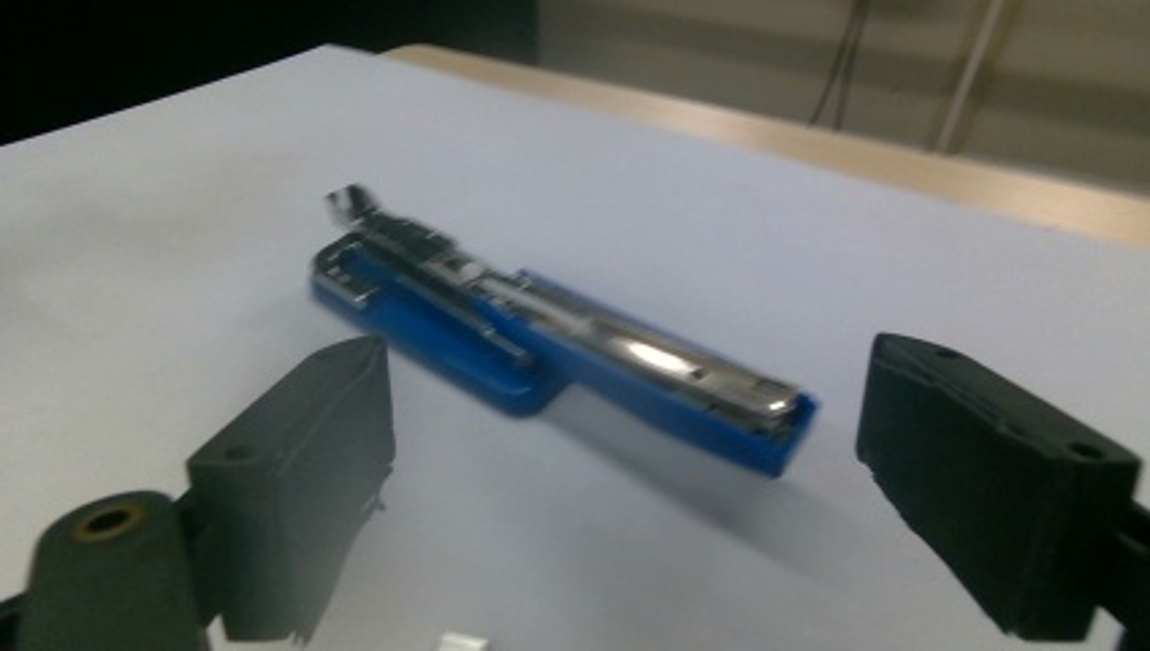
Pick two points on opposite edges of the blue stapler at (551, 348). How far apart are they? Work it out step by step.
True size ≈ 4.5 cm
Endpoints: (521, 413), (576, 295)
Size in pixels = √((576 − 521)² + (413 − 295)²) = 130 px
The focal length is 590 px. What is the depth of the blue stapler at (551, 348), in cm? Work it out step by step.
Depth = focal length × true size / size in pixels = 590 × 4.5 / 130 = 20.4 cm
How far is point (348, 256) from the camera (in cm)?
25.2
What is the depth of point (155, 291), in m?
0.272
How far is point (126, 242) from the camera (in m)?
0.307
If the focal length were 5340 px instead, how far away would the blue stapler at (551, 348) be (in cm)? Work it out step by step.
Depth = focal length × true size / size in pixels = 5340 × 4.5 / 130 = 184.8 cm
